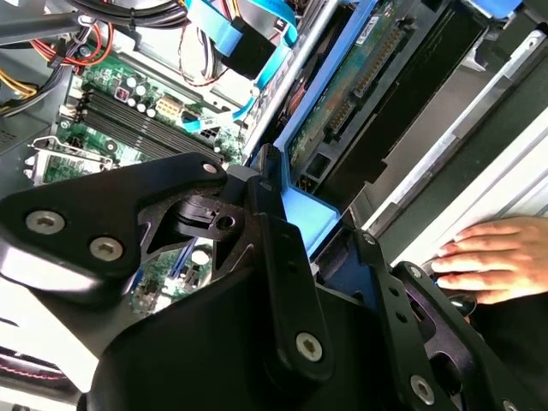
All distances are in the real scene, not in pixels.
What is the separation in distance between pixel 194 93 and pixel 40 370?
0.871 feet

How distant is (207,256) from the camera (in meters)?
0.387

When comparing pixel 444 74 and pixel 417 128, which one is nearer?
pixel 444 74

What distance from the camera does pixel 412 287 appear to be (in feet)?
0.380

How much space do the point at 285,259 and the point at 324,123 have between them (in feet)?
0.239

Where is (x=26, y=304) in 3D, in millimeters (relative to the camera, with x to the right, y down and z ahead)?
(-46, 19, 63)

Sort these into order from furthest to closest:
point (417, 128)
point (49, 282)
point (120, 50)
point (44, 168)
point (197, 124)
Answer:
1. point (44, 168)
2. point (120, 50)
3. point (197, 124)
4. point (417, 128)
5. point (49, 282)

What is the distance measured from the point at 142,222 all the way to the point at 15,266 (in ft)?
0.103

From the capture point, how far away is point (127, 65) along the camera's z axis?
286 millimetres

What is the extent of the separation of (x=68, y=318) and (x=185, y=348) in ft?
0.074

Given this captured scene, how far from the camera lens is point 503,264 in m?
0.364

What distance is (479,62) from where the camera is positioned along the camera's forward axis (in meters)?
0.149

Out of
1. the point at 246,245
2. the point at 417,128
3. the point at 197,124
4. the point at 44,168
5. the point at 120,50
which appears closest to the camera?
the point at 246,245

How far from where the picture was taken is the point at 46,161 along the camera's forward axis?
1.022ft

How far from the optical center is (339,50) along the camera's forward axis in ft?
0.461

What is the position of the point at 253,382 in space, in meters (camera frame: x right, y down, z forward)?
(-0.003, 0.032, 0.061)

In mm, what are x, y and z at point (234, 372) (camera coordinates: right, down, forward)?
(-7, 31, 61)

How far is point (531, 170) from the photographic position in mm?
357

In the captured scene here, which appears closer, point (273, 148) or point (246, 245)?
point (246, 245)

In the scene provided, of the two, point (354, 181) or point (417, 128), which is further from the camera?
point (417, 128)

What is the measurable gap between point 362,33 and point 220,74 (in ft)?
0.587

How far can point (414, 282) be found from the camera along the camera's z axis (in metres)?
0.116
